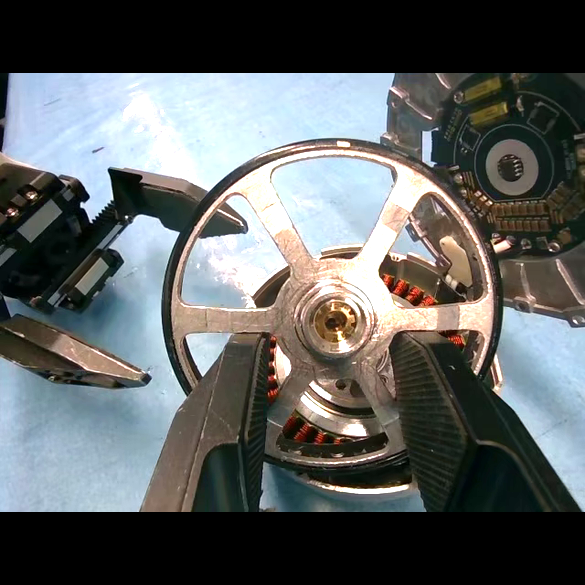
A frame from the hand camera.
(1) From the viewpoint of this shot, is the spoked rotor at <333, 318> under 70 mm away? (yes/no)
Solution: No
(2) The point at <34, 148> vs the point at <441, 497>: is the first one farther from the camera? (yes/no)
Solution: Yes
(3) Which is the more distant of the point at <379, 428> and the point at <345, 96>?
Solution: The point at <345, 96>
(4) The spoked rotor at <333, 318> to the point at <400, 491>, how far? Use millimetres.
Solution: Roughly 54 mm
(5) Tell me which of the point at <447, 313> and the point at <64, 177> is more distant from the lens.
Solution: The point at <64, 177>
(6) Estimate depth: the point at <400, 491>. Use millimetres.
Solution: Roughly 99 mm
